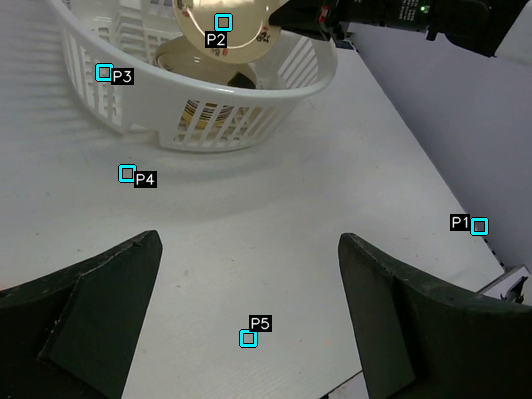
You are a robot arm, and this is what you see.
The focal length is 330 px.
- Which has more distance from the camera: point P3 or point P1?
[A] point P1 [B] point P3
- A
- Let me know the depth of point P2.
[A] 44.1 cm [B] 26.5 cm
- A
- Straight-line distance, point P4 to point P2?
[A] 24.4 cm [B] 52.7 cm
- A
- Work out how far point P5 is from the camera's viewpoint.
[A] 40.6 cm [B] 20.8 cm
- A
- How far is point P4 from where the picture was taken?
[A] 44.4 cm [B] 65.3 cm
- A
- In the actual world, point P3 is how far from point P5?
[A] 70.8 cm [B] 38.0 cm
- B
